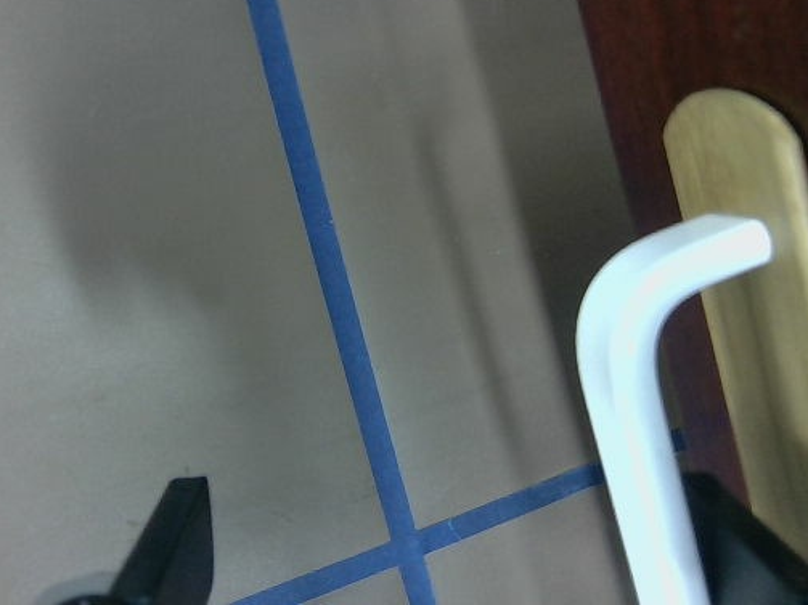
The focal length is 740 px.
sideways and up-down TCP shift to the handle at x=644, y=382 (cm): right 3.5, up 3.3
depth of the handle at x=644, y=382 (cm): 13.0
